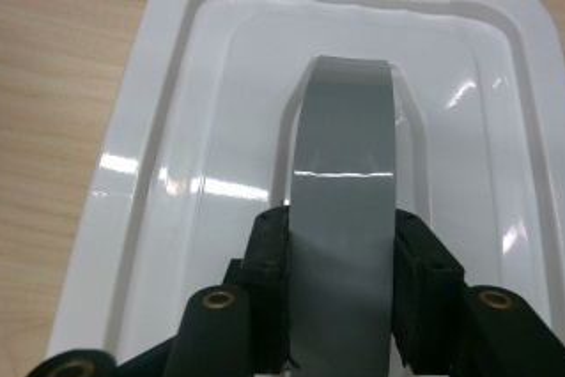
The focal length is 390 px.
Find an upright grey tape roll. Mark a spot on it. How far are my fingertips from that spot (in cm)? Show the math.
Where the fingertips would meet: at (330, 234), depth ~ 11.2 cm
Upright grey tape roll: at (342, 177), depth ~ 8.2 cm
Ahead = object depth - fingertip depth = 8.2 - 11.2 = -3.0 cm
Right of the fingertips ~ 0.0 cm
Down from the fingertips ~ -1.4 cm
Straight-line distance = sqrt(ahead**2 + right**2 + down**2) = sqrt((-3.0)**2 + 0.0**2 + (-1.4)**2) = 3.3 cm
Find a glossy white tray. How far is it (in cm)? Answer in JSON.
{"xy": [147, 220], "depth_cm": 14.6}
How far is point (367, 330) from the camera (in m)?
0.082
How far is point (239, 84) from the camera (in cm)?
16.2
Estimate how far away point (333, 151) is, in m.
0.084
